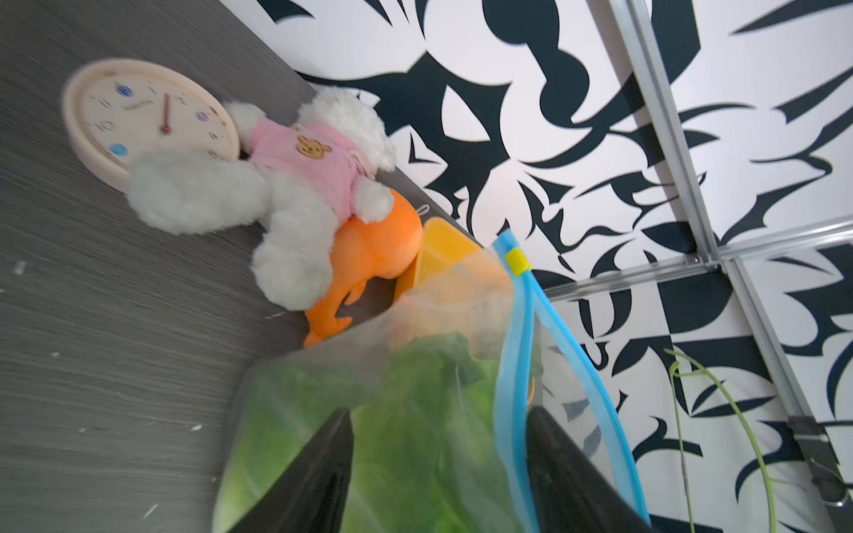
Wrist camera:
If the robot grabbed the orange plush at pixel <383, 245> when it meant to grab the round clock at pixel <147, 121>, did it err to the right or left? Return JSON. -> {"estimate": "right"}
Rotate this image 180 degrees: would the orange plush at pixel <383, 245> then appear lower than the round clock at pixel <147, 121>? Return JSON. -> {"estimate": "no"}
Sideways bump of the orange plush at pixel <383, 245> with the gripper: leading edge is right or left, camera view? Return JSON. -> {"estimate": "left"}
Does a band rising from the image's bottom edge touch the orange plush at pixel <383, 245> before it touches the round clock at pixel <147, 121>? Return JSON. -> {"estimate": "yes"}
